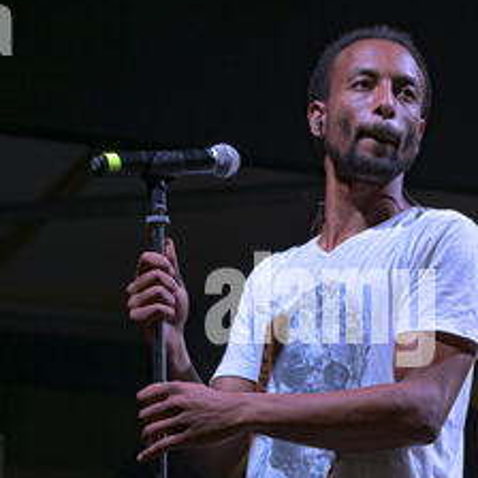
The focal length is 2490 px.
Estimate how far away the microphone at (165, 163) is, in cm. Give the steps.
Edge pixels: (90, 161), (240, 160)
Real size parallel to the image plane ~ 22.4 cm
Size in pixels = sqrt((240 - 90)**2 + (161 - 160)**2) = 150 px
Distance from the camera = focal length * real size / size in pixels = 2490 * 22.4 / 150 = 371.8 cm
